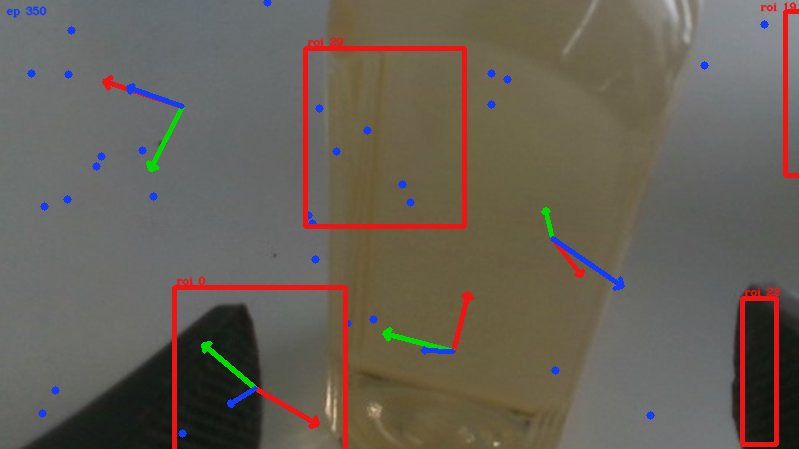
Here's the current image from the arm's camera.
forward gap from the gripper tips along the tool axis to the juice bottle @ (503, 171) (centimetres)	2.7
